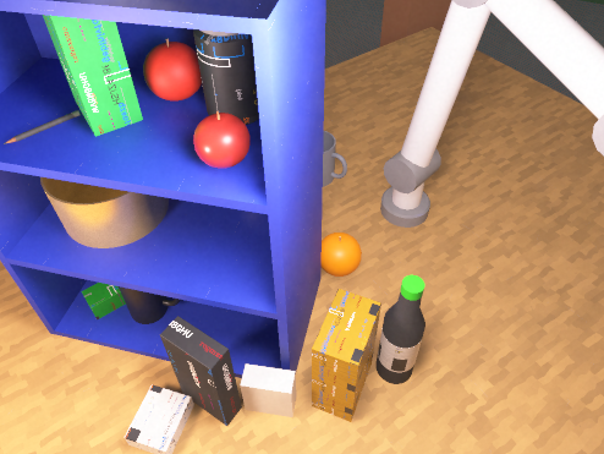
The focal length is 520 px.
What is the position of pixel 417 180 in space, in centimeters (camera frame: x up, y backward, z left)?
(8.8, -97.8, -21.7)

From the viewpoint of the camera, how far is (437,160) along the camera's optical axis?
3.298 feet

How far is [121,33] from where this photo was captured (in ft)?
2.27

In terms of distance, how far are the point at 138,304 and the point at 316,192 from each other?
1.190ft

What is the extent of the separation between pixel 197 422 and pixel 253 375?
0.13m

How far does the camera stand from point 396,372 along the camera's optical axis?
0.83 metres

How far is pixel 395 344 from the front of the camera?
2.523 ft

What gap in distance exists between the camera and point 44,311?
34.42 inches

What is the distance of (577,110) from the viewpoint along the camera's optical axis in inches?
52.95

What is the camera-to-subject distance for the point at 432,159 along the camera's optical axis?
39.25 inches

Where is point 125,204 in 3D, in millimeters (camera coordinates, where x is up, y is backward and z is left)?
(31, -722, 248)

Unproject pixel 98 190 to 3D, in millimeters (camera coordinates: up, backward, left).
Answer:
(61, -850, 338)

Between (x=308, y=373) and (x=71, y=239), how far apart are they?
434mm

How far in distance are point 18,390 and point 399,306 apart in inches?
24.89

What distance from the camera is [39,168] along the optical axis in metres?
0.59

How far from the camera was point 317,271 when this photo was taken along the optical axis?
0.93 metres

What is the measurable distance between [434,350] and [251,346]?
0.31 m
